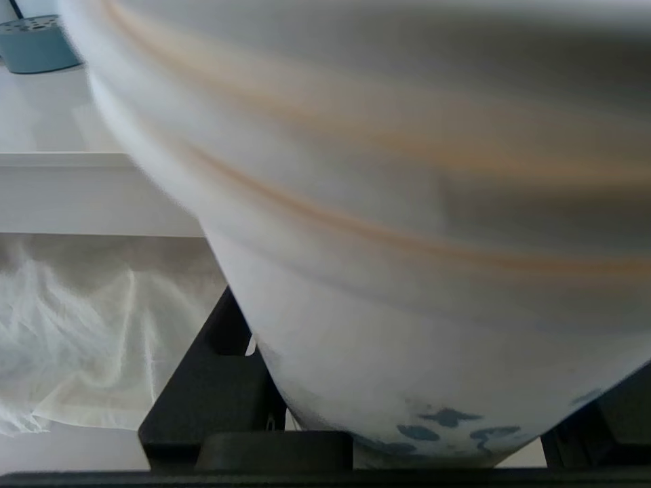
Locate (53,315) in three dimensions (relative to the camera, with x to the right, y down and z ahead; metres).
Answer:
(-0.451, 0.119, 0.779)

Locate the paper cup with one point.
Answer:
(443, 270)

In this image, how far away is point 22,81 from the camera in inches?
24.06

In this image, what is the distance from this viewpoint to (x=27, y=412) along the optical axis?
0.815 meters

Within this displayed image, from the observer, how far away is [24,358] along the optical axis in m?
0.843

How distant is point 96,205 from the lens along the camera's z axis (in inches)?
18.42

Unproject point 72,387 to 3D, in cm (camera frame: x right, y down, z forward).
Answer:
(-43.9, 25.0, 80.9)

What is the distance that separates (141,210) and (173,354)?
34.8 centimetres

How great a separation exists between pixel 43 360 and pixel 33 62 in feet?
1.681

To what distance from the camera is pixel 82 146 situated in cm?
43.3

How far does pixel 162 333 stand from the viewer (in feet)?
2.389

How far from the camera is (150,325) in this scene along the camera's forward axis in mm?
726

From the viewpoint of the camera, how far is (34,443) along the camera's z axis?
2.996ft

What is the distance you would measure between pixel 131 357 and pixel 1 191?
1.204ft

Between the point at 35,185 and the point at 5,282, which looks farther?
the point at 5,282

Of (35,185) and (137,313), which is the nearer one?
(35,185)

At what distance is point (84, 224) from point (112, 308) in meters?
0.287
